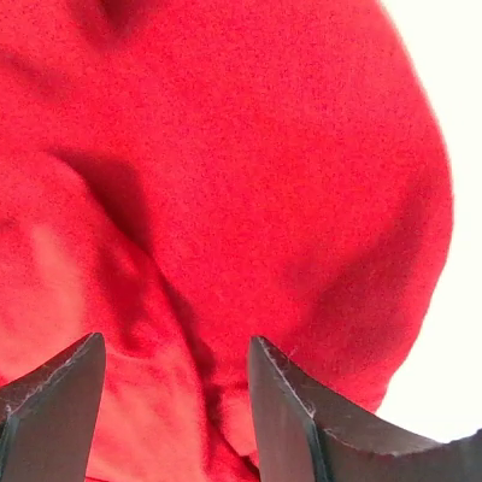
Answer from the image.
<question>Determine whether the gripper is lined up with the red t-shirt near <177, 177> to a tolerance of 1 cm. Return a boolean.</question>
<answer>false</answer>
<question>What is the depth gap between the gripper fingertips and the red t-shirt near <177, 177>, along the approach direction only?</question>
<answer>Roughly 4.6 cm.</answer>
